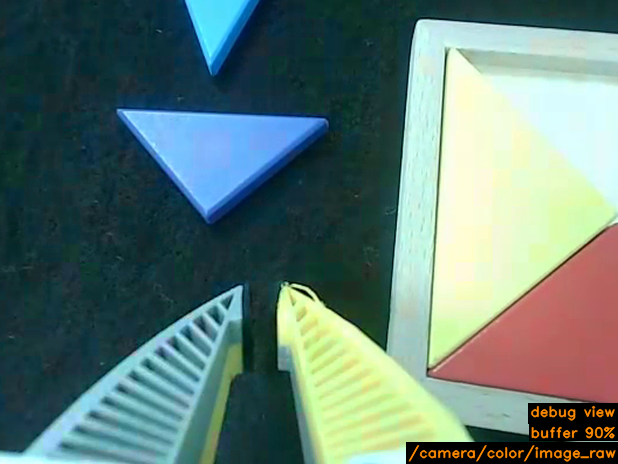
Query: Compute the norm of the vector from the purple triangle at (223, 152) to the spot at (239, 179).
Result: 10 millimeters
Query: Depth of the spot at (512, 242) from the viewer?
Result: 153 millimeters
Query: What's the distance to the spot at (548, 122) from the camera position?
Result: 167 millimeters
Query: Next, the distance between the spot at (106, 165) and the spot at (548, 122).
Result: 137 millimeters
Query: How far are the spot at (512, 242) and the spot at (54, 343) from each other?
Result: 133 millimeters
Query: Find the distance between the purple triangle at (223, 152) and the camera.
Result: 155 millimeters
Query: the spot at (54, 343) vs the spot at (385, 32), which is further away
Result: the spot at (385, 32)
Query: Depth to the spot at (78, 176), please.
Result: 164 millimeters
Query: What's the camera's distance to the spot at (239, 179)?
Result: 153 millimeters
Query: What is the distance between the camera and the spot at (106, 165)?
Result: 164 millimeters
